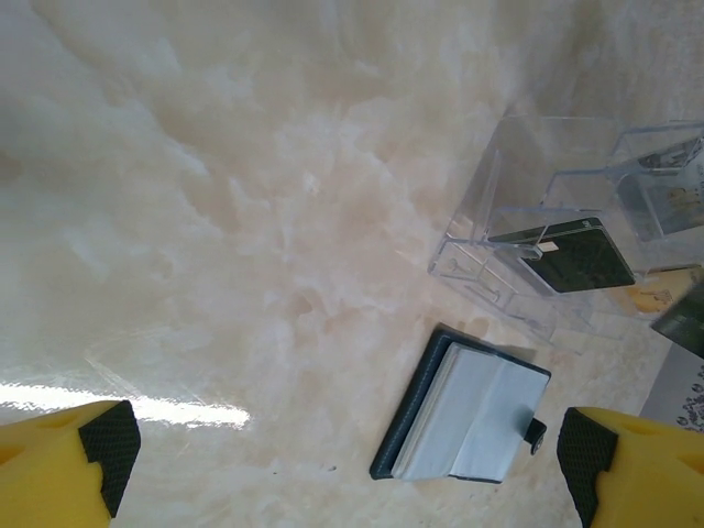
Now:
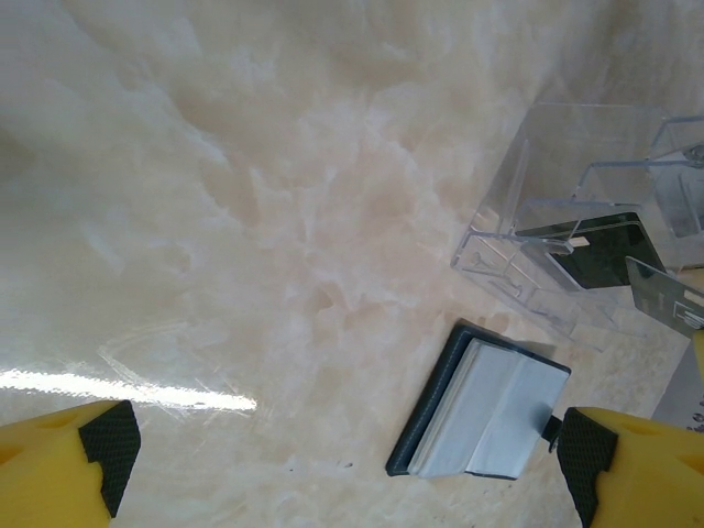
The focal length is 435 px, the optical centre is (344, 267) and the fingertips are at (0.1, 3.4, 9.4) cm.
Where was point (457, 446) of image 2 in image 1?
[440, 449]
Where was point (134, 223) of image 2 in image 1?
[117, 231]
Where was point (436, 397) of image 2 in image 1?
[417, 401]
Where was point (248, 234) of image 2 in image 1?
[228, 242]
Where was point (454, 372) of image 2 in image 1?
[435, 376]
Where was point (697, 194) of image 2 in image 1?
[656, 200]
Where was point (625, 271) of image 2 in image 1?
[597, 275]
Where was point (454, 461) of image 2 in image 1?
[438, 464]
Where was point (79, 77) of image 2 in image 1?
[65, 94]
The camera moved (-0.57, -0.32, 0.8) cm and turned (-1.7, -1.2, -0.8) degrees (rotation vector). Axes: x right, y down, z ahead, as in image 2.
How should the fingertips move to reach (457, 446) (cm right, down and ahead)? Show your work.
Match in image 1: (440, 449)
Lens distortion: small
Without the rotation = (440, 449) rotated by (1.7, 1.2, 0.8) degrees = (446, 436)
Parallax in x = 446 - 457 = -11 px
Pixels from centre = 446 - 344 = 102 px
Depth = (focal length · move right - pixels from centre · move ahead) / parallax = (435 · (-0.57) - 102 · 0.8) / (-11) = (-247.95 - 81.6) / (-11) = -329.55 / (-11) = 30.0 cm
Right of the camera = (x - centre x) · depth / focal length = (457 - 344) · 30.0 / 435 = 7.8 cm
Down from the camera = (y - centre y) · depth / focal length = (446 - 267) · 30.0 / 435 = 12.3 cm
From the fingertips = (right, down, depth) - fingertips = (7.8, 12.3, 30.0) - (0.1, 3.4, 9.4) = (7.7, 8.9, 20.6) cm
Would closing now pinch that exact spot? no
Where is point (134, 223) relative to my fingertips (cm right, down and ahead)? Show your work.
Match in image 1: (117, 231)
Lens distortion: small
Without the rotation = (117, 231) rotated by (1.7, 1.2, 0.8) degrees = (128, 215)
Parallax in y = 215 - 223 = -8 px, too small to triangulate
Depth by eye ≈ 13.6 cm
Right of the camera = (x - centre x) · depth / focal length = (134 - 344) · 13.6 / 435 = -6.6 cm
Down from the camera = (y - centre y) · depth / focal length = (223 - 267) · 13.6 / 435 = -1.4 cm
From the fingertips = (right, down, depth) - fingertips = (-6.6, -1.4, 13.6) - (0.1, 3.4, 9.4) = (-6.7, -4.8, 4.2) cm
Would closing now pinch that exact spot? no
